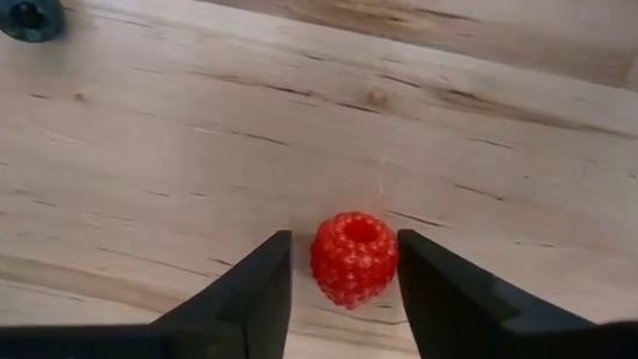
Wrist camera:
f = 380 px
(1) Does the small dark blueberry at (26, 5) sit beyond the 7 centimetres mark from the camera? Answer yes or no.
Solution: Yes
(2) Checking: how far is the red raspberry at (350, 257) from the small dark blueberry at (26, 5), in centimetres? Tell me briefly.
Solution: About 9.7 centimetres, straight-line.
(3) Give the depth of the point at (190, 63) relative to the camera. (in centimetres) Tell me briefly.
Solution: The camera is 9.9 centimetres from the point at (190, 63).
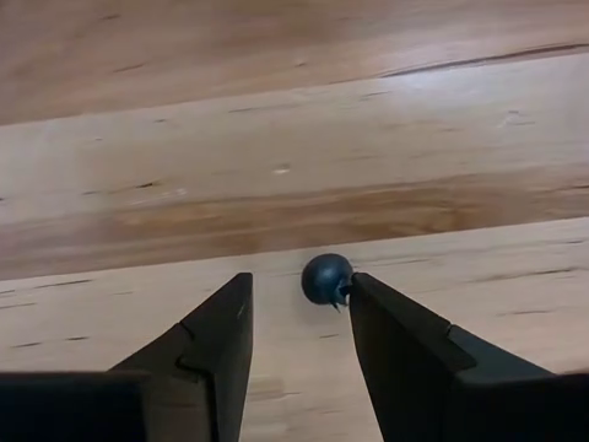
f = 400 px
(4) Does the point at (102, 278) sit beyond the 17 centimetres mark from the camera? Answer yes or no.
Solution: No
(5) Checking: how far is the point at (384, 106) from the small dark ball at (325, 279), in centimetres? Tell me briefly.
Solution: About 4.9 centimetres, straight-line.
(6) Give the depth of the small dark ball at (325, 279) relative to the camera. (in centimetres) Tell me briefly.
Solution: The camera is 11.5 centimetres from the small dark ball at (325, 279).
